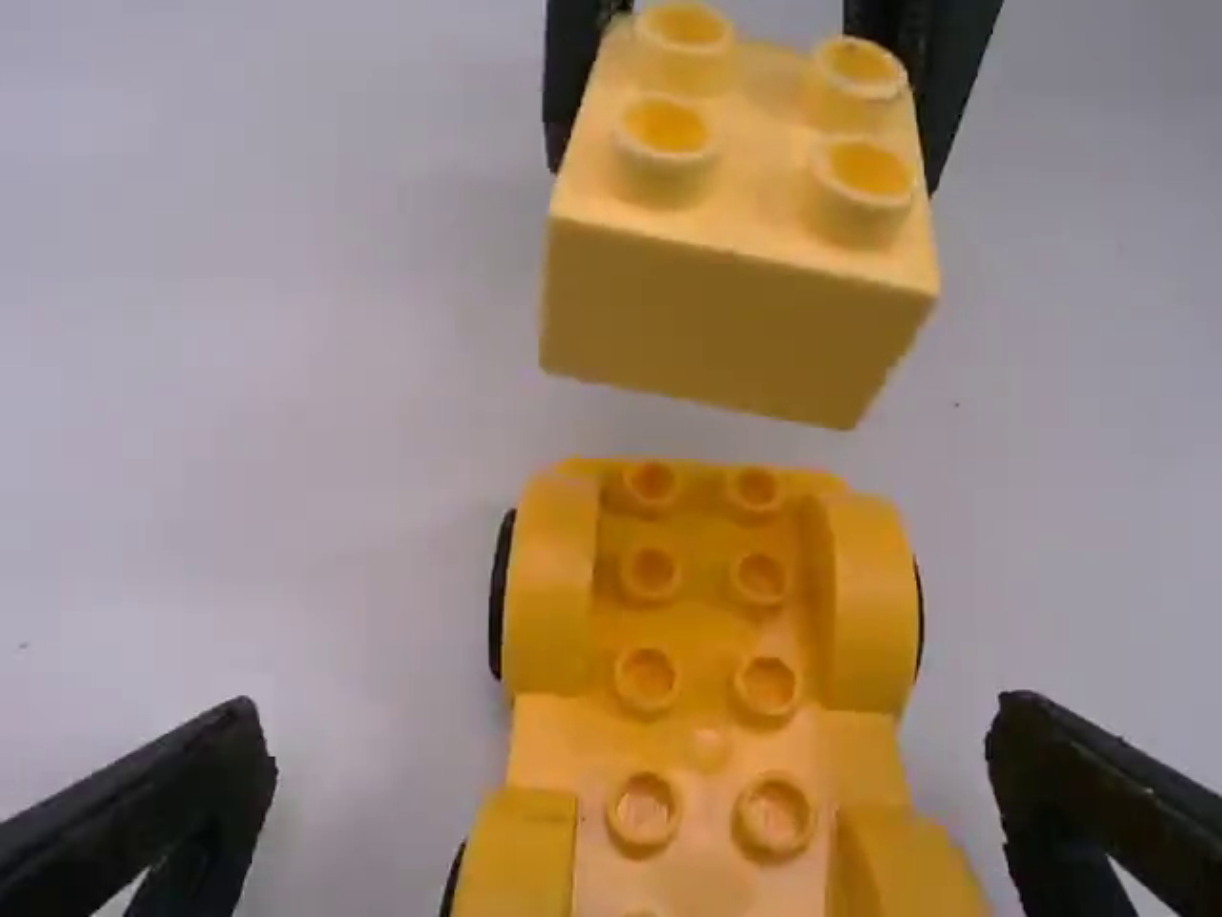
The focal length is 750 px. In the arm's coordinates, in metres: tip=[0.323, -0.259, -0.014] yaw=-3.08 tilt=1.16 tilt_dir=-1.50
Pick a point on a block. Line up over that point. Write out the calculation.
Block: at (736, 239)
Where the gripper would land: (631, 737)
Offset right in the picture ≈ 0.009 m
Offset up in the picture ≈ 0.017 m
Picture right, in the arm's axes = (cos(yaw), sin(yaw)) = (cos(-3.08), sin(-3.08)) = (-0.998, -0.062)
Picture up, in the arm's axes = (-sin(yaw), cos(yaw)) = (0.062, -0.998)
Move = offset right × picture right + offset up × picture up = 0.009 × (-0.998, -0.062) + 0.017 × (0.062, -0.998) = (-0.008, -0.018) m
New position = tip + move = (0.323, -0.259) + (-0.008, -0.018) = (0.315, -0.277) m
Length of the move = √((-0.008)² + (-0.018)²) = 0.01970 m
Lined up to begin with (within 0.02 m)? 0.01970 < 0.02, so yes
